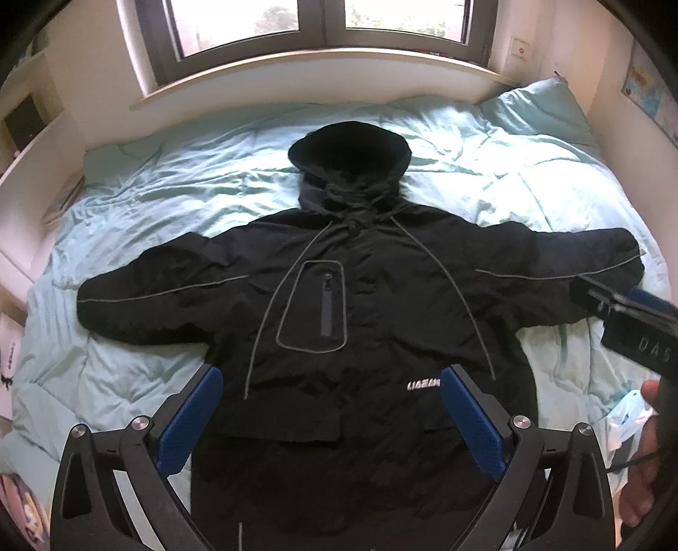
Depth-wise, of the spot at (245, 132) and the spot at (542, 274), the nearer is the spot at (542, 274).
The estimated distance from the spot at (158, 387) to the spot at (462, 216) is 26.4 inches.
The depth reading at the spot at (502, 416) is 2.7 inches.
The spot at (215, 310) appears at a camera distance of 15.4 inches.
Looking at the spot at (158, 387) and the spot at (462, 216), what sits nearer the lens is the spot at (158, 387).
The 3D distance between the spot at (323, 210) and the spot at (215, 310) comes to 10.5 inches.
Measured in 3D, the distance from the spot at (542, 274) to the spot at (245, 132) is 32.8 inches.
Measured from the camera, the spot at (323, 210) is 18.8 inches away.
